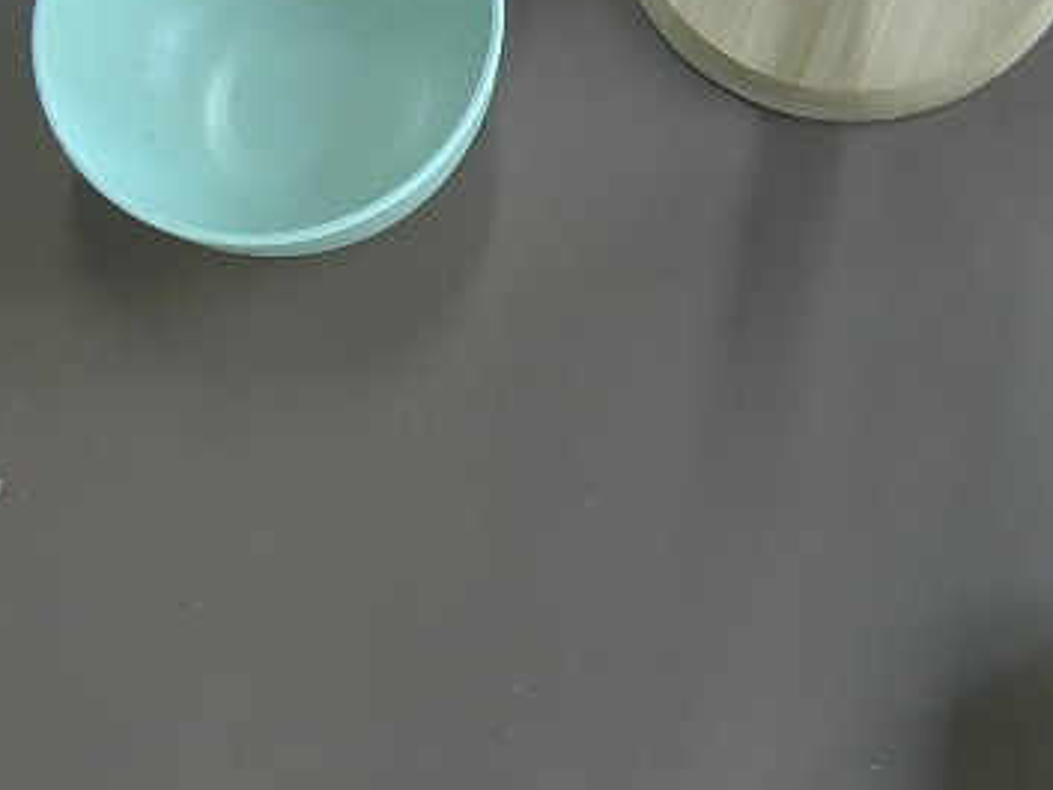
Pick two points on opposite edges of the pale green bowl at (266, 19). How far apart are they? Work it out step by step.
Actual size ≈ 13.3 cm
Opposite edges: (34, 29), (502, 29)
Apparent size = 502 - 34 = 468 px
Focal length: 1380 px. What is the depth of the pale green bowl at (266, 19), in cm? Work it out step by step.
Depth = focal length · actual size / apparent size = 1380 · 13.3 / 468 = 39.2 cm
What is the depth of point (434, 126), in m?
0.414
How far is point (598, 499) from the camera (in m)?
0.416
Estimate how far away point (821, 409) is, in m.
0.417
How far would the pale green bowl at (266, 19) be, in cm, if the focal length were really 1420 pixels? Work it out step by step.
Depth = focal length · actual size / apparent size = 1420 · 13.3 / 468 = 40.4 cm
